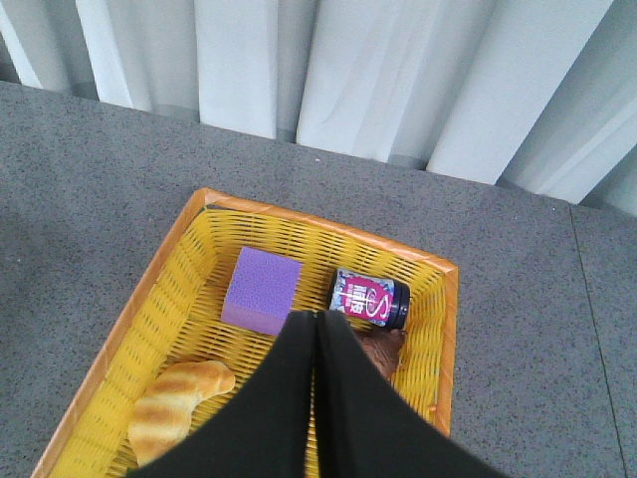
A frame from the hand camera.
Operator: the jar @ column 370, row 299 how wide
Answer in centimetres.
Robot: About 4.5cm
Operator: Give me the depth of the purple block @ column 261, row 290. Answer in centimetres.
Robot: About 45.2cm
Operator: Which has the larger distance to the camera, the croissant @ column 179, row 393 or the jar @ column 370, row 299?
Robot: The jar
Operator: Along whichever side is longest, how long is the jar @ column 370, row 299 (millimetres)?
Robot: About 79mm
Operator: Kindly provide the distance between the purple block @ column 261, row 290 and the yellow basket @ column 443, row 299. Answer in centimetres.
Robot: About 18.4cm
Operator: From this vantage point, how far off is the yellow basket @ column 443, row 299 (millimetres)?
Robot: About 493mm
